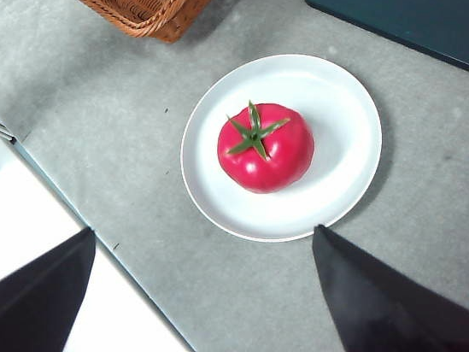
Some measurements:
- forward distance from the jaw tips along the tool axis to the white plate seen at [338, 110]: 23.9 cm
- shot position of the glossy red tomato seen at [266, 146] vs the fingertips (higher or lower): higher
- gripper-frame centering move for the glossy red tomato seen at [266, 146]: right: 4.9 cm, down: 3.9 cm
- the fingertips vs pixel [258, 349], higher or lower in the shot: higher
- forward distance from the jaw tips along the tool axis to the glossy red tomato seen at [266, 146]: 18.1 cm
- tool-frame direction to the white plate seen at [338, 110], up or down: down
